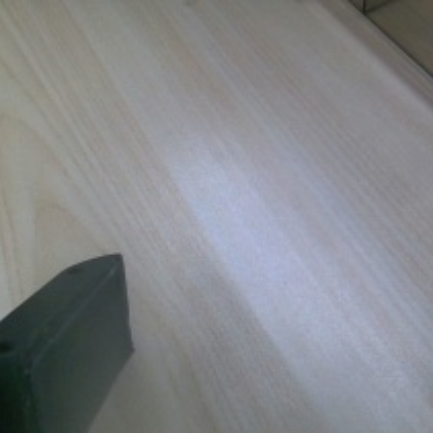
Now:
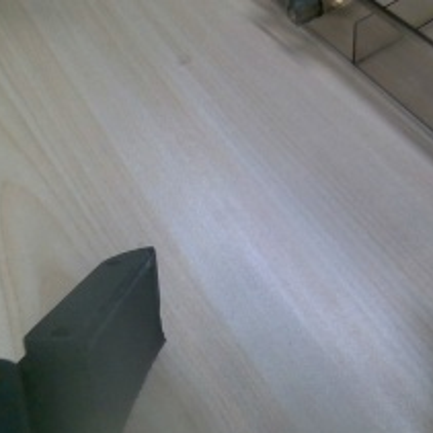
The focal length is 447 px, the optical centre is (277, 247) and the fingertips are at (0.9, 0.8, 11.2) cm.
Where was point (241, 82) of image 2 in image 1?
[247, 26]
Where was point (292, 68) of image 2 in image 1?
[300, 15]
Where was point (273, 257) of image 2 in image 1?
[274, 201]
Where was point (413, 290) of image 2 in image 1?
[410, 237]
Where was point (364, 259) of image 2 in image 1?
[363, 205]
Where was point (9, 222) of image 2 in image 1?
[6, 154]
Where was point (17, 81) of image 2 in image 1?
[17, 13]
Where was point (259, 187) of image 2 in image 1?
[261, 130]
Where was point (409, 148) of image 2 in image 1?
[414, 99]
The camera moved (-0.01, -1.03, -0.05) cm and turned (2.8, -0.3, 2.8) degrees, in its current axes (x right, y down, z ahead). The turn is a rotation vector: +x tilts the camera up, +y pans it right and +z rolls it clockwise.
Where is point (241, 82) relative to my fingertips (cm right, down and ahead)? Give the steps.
In image 1: (247, 26)
Lens distortion: small
With the camera's turn undone = (247, 26) rotated by (-2.8, 0.3, -2.8) degrees = (240, 54)
Parallax in y = 54 - 82 = -28 px
Pixels from centre = 54 - 247 = -193 px
Depth = (focal length · move down - pixels from centre · move ahead) / parallax = (447 · (-1.03) - (-193) · (-0.05)) / (-28) = (-460.41 - 9.65) / (-28) = -470.06 / (-28) = 16.8 cm
Right of the camera = (x - centre x) · depth / focal length = (241 - 277) · 16.8 / 447 = -1.4 cm
Down from the camera = (y - centre y) · depth / focal length = (82 - 247) · 16.8 / 447 = -6.2 cm
Offset = (right, down, depth) - fingertips = (-1.4, -6.2, 16.8) - (0.9, 0.8, 11.2) = (-2.3, -7.0, 5.6) cm
If I closed now, would that point be between the fingertips? no
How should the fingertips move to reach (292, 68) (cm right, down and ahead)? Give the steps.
In image 1: (300, 15)
Lens distortion: small
With the camera's turn undone = (300, 15) rotated by (-2.8, 0.3, -2.8) degrees = (291, 41)
Parallax in y = 41 - 68 = -27 px
Pixels from centre = 41 - 247 = -206 px
Depth = (focal length · move down - pixels from centre · move ahead) / parallax = (447 · (-1.03) - (-206) · (-0.05)) / (-27) = (-460.41 - 10.3) / (-27) = -470.71 / (-27) = 17.4 cm
Right of the camera = (x - centre x) · depth / focal length = (292 - 277) · 17.4 / 447 = 0.6 cm
Down from the camera = (y - centre y) · depth / focal length = (68 - 247) · 17.4 / 447 = -7.0 cm
Offset = (right, down, depth) - fingertips = (0.6, -7.0, 17.4) - (0.9, 0.8, 11.2) = (-0.3, -7.8, 6.2) cm
If I closed now, would that point be between the fingertips? no
